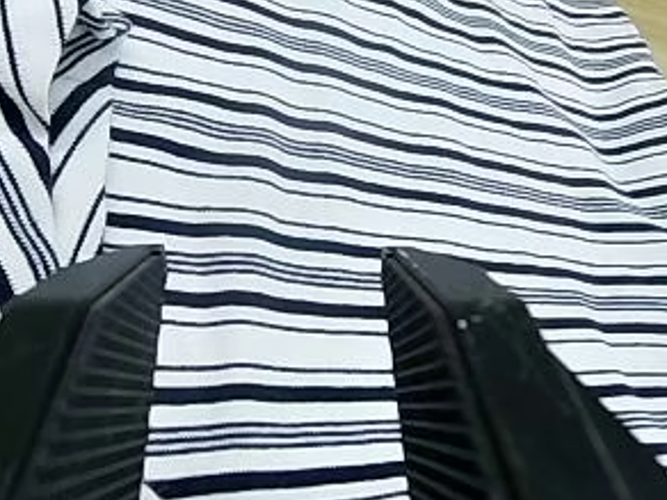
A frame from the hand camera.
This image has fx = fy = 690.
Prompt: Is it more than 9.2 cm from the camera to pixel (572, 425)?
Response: no

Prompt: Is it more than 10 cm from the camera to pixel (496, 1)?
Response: yes

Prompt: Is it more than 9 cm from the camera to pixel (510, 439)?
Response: no

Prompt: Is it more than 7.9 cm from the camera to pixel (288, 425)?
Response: yes

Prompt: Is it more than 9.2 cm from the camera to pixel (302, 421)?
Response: yes

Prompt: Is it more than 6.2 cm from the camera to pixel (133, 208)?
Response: yes

